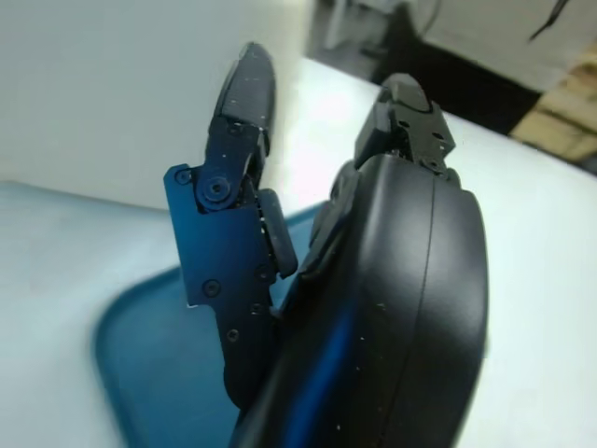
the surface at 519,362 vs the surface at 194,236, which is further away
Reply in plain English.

It's the surface at 519,362.

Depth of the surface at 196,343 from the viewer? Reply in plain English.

It's roughly 19.4 cm from the lens.

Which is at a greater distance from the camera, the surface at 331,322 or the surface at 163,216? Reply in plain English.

The surface at 163,216 lies farther out.

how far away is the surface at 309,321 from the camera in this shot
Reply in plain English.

Depth: 6.0 cm.

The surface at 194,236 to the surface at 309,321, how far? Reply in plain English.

They're about 3.7 cm apart.

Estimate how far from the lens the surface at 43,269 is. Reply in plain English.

It's roughly 20.8 cm from the lens.

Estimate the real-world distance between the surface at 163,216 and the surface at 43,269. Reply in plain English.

Somewhere around 9.4 cm.

